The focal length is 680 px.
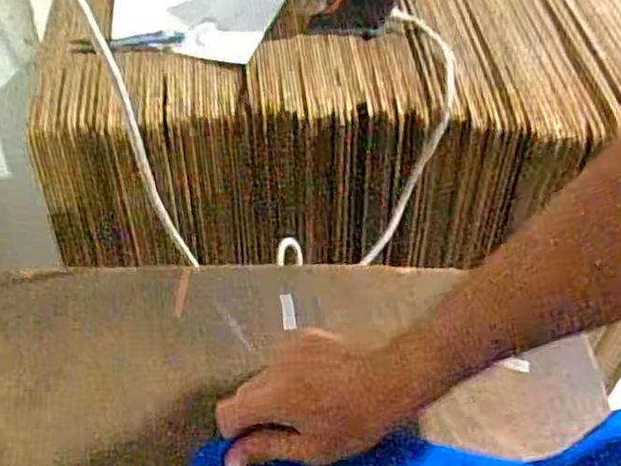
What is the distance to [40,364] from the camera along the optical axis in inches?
20.73

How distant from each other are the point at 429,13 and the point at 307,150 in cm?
34.2

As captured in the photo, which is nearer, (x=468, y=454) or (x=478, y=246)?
(x=468, y=454)

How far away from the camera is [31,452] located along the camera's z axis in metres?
0.474

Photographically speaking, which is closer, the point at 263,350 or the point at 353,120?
the point at 263,350

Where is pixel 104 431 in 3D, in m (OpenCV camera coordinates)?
(-0.152, 0.146, 0.488)

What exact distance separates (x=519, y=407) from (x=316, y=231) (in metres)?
0.334

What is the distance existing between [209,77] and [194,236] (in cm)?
18.3

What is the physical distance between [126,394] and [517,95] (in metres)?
0.520

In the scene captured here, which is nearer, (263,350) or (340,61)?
(263,350)

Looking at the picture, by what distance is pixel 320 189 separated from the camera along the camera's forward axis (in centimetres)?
77.0

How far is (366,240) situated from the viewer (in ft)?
2.668

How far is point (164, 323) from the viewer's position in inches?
22.02

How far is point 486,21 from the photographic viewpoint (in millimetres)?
1078

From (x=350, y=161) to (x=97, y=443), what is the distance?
0.404 m

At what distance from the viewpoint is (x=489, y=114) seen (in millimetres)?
757

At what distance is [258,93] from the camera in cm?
70.6

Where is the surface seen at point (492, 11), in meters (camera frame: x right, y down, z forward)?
(0.279, -0.341, 1.082)

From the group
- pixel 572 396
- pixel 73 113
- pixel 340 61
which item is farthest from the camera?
pixel 340 61

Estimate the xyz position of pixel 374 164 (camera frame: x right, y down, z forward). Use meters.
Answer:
(0.069, -0.074, 0.755)

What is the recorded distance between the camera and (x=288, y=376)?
462 mm

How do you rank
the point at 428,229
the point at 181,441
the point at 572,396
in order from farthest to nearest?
the point at 428,229
the point at 572,396
the point at 181,441

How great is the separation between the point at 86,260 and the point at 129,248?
5.3 cm
